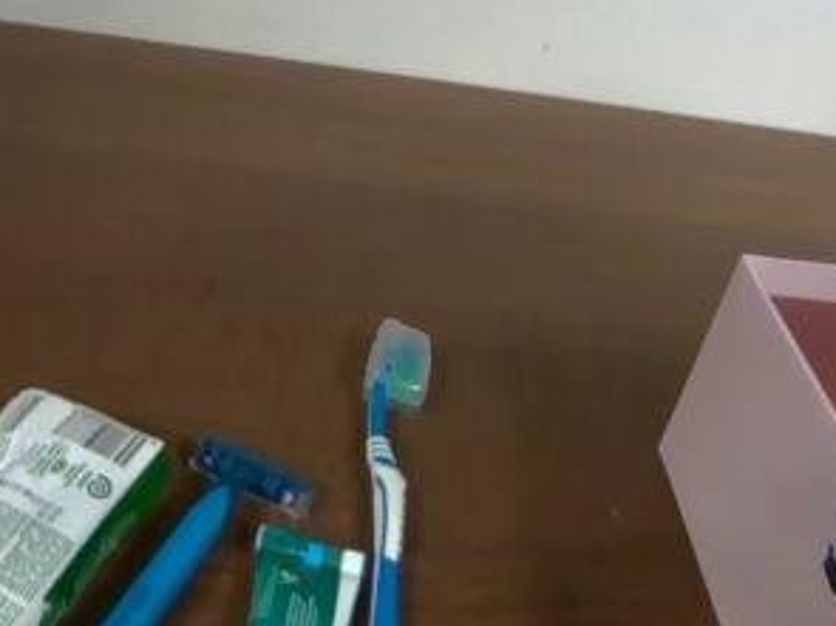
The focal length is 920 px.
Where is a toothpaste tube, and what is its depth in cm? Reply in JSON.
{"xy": [310, 573], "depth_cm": 27.2}
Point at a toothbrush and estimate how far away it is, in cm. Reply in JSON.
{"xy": [398, 352], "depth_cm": 36.0}
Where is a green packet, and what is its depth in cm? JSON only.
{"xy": [66, 471], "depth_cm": 26.2}
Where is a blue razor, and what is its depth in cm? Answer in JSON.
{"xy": [247, 474], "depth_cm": 30.0}
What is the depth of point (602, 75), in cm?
64.0
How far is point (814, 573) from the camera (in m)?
0.253
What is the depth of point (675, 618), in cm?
29.2
